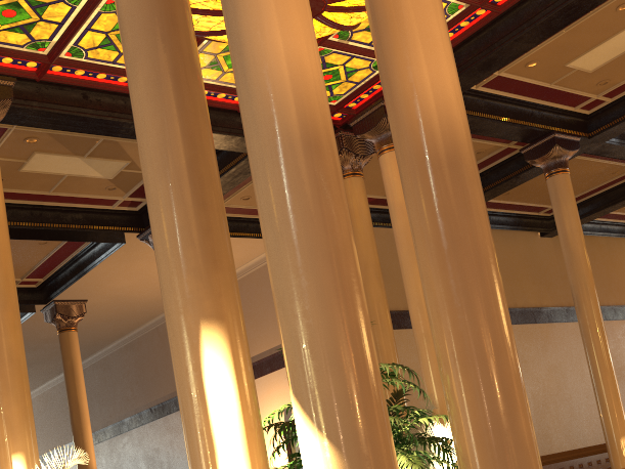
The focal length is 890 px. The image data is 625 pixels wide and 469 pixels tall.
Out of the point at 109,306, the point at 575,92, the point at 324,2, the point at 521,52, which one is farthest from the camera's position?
the point at 109,306

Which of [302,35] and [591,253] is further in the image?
[591,253]

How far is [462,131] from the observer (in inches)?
159

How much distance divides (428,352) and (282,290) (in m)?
7.38

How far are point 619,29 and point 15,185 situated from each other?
798 cm

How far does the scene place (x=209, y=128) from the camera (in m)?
4.30

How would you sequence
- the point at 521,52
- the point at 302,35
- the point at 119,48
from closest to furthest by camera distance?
the point at 302,35 < the point at 119,48 < the point at 521,52

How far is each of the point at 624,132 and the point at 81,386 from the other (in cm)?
1045

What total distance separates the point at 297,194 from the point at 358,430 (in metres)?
0.91

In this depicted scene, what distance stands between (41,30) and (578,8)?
5518mm

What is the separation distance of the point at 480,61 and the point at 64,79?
4.64 metres

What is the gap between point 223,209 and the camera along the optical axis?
4190 millimetres

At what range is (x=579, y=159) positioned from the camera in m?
15.6

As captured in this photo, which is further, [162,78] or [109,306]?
[109,306]

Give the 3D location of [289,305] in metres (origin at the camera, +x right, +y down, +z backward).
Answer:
(-0.08, 0.26, -3.30)

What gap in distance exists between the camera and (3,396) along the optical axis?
8.09 metres

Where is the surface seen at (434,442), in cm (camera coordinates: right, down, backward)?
(66, 108, -453)

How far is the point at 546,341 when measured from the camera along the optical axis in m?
18.1

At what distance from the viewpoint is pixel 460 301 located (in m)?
3.77

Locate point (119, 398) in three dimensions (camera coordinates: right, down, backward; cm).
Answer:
(-489, 422, -2272)

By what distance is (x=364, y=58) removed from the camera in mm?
10690

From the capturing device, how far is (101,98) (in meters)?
10.3

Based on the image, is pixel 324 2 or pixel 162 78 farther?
pixel 324 2
